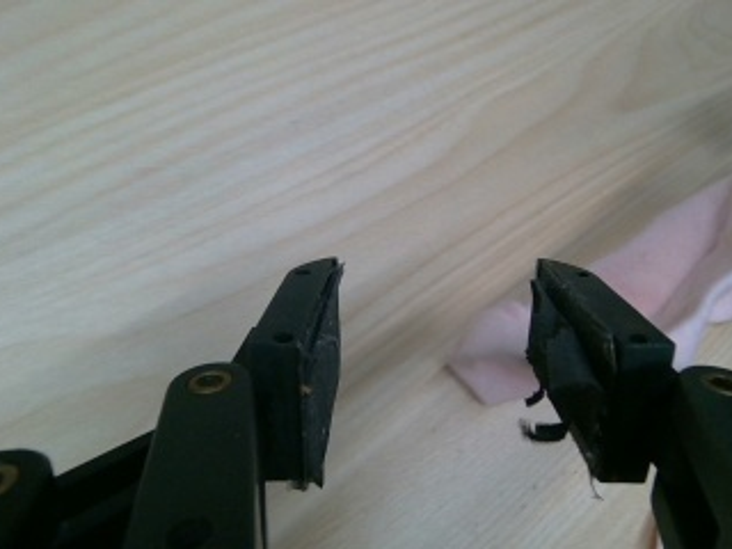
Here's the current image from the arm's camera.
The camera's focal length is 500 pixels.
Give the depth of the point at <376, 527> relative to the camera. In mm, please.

Maybe 134 mm.

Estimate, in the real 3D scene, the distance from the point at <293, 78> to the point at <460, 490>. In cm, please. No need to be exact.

It's about 14 cm.

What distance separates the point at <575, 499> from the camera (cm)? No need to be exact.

Around 15 cm.

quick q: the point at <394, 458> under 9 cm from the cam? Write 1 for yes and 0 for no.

0

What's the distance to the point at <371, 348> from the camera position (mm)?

I'd say 148 mm.

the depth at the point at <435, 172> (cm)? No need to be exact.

Looks like 17 cm.

